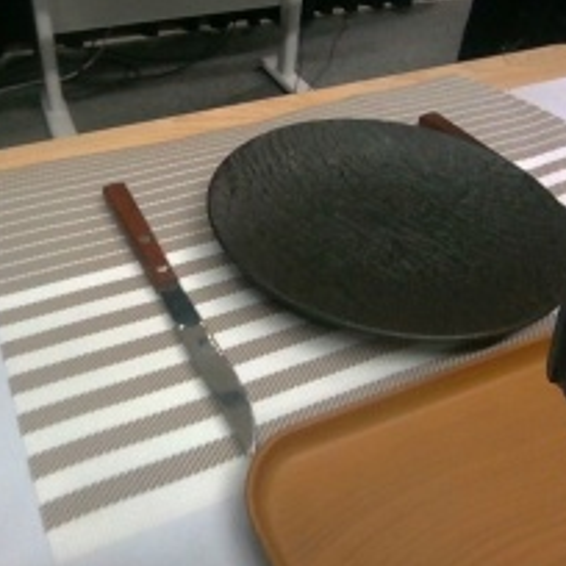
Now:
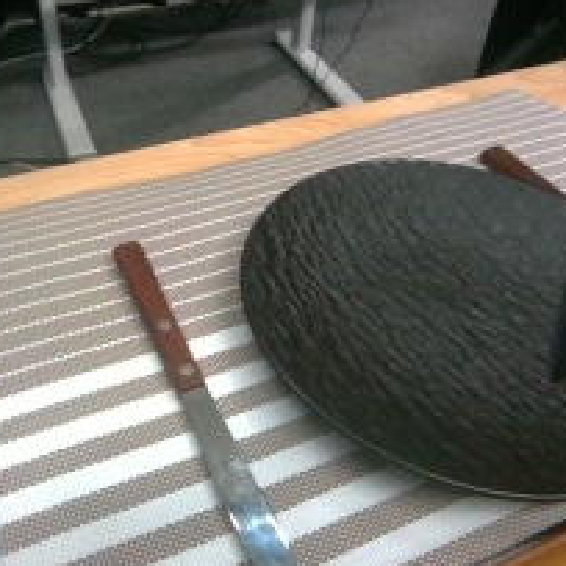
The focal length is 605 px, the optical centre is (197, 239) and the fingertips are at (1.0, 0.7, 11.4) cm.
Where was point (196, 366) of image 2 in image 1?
[170, 267]
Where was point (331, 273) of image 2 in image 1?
[283, 201]
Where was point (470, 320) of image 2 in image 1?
[398, 234]
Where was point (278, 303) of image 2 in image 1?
[238, 221]
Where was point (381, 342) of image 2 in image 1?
[321, 249]
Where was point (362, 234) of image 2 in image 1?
[311, 174]
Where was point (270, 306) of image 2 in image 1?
[231, 223]
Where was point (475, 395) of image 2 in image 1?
[396, 283]
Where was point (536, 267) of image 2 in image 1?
[456, 197]
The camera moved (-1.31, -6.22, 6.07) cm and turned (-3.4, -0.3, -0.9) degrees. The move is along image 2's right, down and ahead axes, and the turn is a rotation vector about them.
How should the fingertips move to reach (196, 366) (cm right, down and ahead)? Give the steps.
Same point in image 1: (170, 267)
Lens distortion: small
Corrected for the turn = (170, 267) rotated by (3.4, 0.3, 0.9) degrees = (173, 231)
Parallax in y = 231 - 366 = -135 px
Pixels from centre = 231 - 239 = -8 px
Depth = (focal length * move down - pixels from centre * move ahead) / parallax = (605 * (-6.22) - (-8) * 6.07) / (-135) = (-3763.1 - (-48.56)) / (-135) = -3714.54 / (-135) = 27.5 cm
Right of the camera = (x - centre x) * depth / focal length = (196 - 197) * 27.5 / 605 = 0.0 cm
Down from the camera = (y - centre y) * depth / focal length = (366 - 239) * 27.5 / 605 = 5.8 cm
From the fingertips = (right, down, depth) - fingertips = (0.0, 5.8, 27.5) - (1.0, 0.7, 11.4) = (-1.0, 5.1, 16.1) cm
Would the fingertips close on that exact spot? no
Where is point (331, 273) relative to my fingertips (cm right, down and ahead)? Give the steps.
Same point in image 1: (283, 201)
Lens distortion: small
Corrected for the turn = (283, 201) rotated by (3.4, 0.3, 0.9) degrees = (288, 166)
Parallax in y = 166 - 273 = -107 px
Pixels from centre = 166 - 239 = -73 px
Depth = (focal length * move down - pixels from centre * move ahead) / parallax = (605 * (-6.22) - (-73) * 6.07) / (-107) = (-3763.1 - (-443.11)) / (-107) = -3319.99 / (-107) = 31.0 cm
Right of the camera = (x - centre x) * depth / focal length = (331 - 197) * 31.0 / 605 = 6.9 cm
Down from the camera = (y - centre y) * depth / focal length = (273 - 239) * 31.0 / 605 = 1.7 cm
From the fingertips = (right, down, depth) - fingertips = (6.9, 1.7, 31.0) - (1.0, 0.7, 11.4) = (5.9, 1.0, 19.6) cm
Would the fingertips close on that exact spot? no
